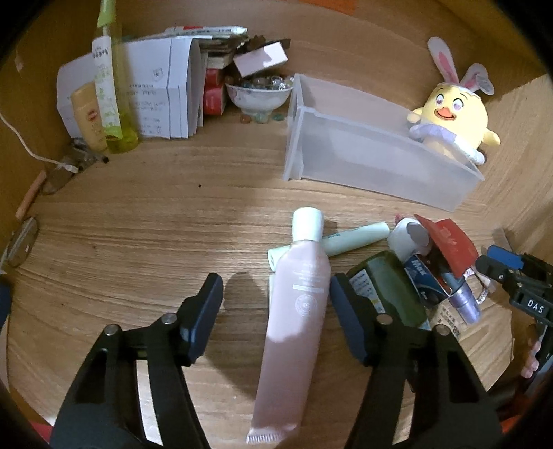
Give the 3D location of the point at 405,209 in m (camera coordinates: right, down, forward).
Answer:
(0.148, -0.016, 0.211)

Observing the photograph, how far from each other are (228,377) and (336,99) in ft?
1.146

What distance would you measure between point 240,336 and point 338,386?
6.9cm

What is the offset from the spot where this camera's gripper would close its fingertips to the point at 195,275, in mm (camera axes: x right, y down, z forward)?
(-55, 1, 4)

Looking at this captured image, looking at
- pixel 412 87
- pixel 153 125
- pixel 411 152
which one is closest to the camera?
pixel 411 152

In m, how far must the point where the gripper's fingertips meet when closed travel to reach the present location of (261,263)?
0.021

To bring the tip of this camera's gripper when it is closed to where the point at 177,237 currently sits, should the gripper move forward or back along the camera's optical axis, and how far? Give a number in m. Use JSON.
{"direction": "forward", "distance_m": 0.021}

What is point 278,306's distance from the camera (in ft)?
0.346

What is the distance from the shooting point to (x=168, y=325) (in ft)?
0.220

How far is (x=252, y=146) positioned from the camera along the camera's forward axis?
0.244 meters

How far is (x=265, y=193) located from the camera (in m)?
0.193

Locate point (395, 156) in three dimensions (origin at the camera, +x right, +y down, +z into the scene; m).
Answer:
(0.117, -0.065, 0.177)

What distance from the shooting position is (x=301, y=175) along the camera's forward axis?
209 millimetres

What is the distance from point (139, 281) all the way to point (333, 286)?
128 mm

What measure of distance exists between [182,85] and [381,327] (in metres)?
0.264

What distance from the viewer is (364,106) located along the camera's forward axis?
0.275 meters

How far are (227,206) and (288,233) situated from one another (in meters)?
0.057

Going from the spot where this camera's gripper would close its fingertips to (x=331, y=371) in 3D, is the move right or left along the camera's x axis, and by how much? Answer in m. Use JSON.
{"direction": "right", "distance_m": 0.034}

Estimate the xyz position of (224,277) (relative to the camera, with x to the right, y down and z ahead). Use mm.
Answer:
(-34, 36, 137)

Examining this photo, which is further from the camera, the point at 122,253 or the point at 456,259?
the point at 122,253

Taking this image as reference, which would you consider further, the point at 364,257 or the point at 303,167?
the point at 303,167

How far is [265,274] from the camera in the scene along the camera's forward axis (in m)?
0.143

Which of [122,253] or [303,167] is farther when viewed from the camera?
[303,167]

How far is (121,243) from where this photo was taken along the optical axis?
13.8cm

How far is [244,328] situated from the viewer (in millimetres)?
117

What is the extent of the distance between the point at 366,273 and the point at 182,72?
25.1 centimetres

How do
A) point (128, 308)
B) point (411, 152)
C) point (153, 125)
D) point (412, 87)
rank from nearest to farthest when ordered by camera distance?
point (128, 308) → point (411, 152) → point (153, 125) → point (412, 87)
